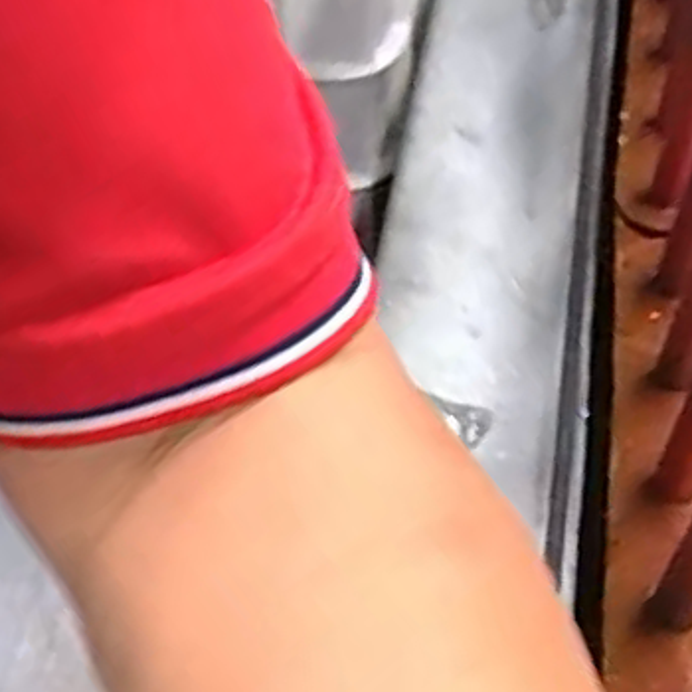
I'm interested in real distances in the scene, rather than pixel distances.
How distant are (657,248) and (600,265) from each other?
0.034 metres

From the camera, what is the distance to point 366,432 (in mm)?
215

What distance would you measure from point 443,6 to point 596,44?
3.49 inches

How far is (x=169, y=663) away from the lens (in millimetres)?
187

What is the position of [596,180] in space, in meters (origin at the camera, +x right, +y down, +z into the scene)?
(0.115, -0.075, 0.524)

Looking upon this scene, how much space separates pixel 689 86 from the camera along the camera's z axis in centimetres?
47.1

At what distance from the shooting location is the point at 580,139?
1.809 feet

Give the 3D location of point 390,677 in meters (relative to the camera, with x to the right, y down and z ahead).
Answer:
(0.007, 0.052, 0.171)

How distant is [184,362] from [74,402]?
0.83 inches

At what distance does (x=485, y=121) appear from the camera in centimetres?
56.9

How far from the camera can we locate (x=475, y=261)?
1.652ft

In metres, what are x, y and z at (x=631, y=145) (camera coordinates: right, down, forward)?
(0.131, -0.090, 0.519)

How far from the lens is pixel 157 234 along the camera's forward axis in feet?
0.642

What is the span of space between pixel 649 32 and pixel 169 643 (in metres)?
0.471

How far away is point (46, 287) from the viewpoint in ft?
0.631

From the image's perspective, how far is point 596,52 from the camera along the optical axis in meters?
0.595
